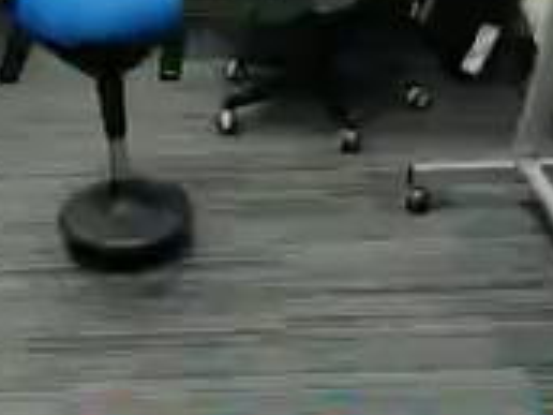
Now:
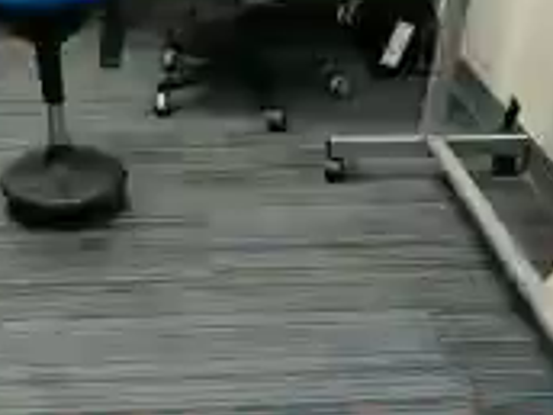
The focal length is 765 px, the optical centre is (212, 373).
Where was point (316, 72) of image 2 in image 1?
[392, 81]
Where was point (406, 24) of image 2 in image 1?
[491, 26]
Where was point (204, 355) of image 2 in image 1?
out of view
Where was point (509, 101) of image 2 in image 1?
out of view
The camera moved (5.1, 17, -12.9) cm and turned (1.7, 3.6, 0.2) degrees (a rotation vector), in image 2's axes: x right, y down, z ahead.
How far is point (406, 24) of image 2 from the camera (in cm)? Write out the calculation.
Match in image 1: (491, 26)
Lens distortion: small
Without the rotation = (491, 26) rotated by (-1.7, -3.6, -0.2) degrees = (433, 59)
Disparity in y = 59 - 24 = 35 px
Pixels from centre = 59 - 373 = -314 px
Depth = (focal length * move down - pixels from centre * move ahead) / disparity = (765 * 17 - (-314) * (-12.9)) / 35 = (13005 - 4050.6) / 35 = 8954.4 / 35 = 255.8 cm
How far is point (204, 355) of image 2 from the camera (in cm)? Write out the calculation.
Match in image 1: out of view, so can't triangulate
Depth ≈ 154.3 cm
